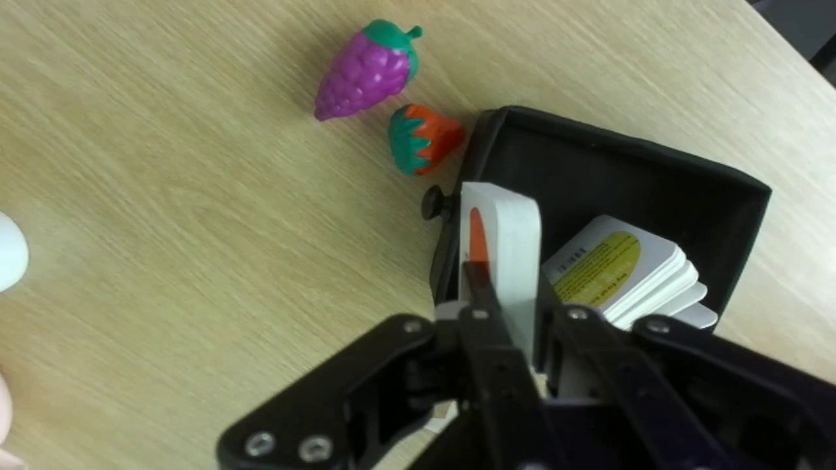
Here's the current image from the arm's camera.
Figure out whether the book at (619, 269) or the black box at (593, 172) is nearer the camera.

The book.

